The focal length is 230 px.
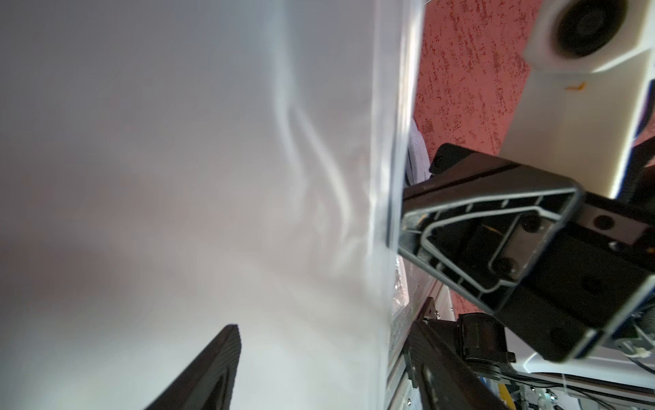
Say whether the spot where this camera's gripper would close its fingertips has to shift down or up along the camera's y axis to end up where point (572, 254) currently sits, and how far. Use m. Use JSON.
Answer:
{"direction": "up", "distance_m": 0.030}

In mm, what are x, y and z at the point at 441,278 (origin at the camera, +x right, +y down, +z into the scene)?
(49, 30, 97)

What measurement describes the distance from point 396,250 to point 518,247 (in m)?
0.062

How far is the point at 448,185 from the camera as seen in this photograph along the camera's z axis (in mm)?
92

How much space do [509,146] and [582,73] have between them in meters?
0.039

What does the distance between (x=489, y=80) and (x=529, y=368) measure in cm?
61.2

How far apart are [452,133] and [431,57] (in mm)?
220

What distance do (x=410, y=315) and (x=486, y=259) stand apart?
0.403 m

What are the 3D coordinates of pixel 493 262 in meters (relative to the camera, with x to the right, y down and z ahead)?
(0.077, 0.025, 0.105)

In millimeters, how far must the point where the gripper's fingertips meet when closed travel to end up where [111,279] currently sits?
117

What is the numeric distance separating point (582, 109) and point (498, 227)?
6.3 centimetres

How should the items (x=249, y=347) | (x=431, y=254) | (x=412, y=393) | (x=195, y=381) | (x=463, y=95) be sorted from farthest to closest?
1. (x=463, y=95)
2. (x=412, y=393)
3. (x=249, y=347)
4. (x=431, y=254)
5. (x=195, y=381)

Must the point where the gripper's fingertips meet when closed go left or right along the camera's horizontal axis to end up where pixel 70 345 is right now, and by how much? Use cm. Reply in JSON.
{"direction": "left", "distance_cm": 12.0}

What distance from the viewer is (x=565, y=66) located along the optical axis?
100mm

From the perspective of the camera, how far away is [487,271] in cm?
10.5

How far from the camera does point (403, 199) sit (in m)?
0.084

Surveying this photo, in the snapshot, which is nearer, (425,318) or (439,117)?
(425,318)

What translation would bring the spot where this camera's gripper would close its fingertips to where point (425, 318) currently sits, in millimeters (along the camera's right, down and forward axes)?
(211, 176, 387)

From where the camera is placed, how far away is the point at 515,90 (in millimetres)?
581

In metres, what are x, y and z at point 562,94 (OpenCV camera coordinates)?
(0.111, -0.047, 0.107)

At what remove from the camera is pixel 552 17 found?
9.7 centimetres

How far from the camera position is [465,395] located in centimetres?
6.1

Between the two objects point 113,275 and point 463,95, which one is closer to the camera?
point 113,275

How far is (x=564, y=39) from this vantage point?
100 millimetres

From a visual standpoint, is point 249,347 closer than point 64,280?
No

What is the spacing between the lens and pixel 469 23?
2.021 feet

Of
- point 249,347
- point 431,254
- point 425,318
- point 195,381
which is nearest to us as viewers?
point 195,381
